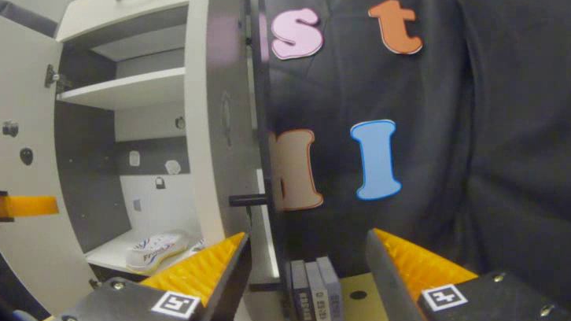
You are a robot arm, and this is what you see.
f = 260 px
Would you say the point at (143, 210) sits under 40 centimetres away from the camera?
nope
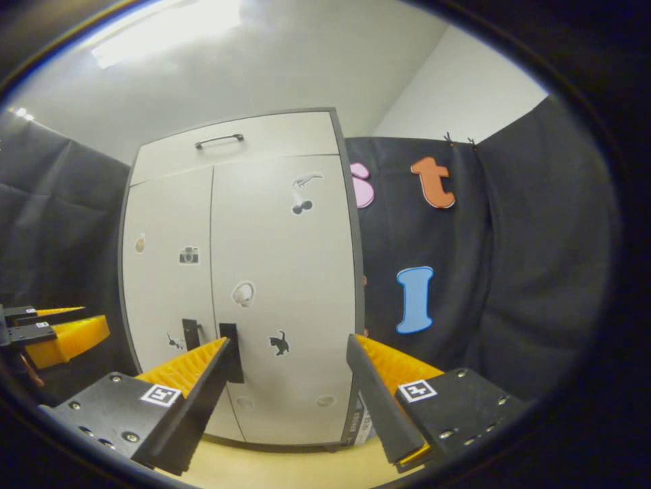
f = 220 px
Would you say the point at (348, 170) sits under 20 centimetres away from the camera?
nope
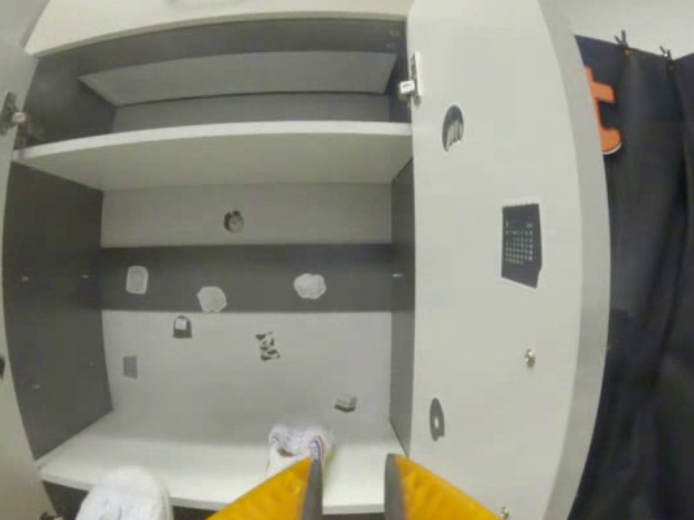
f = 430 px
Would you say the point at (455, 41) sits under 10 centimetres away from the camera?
nope
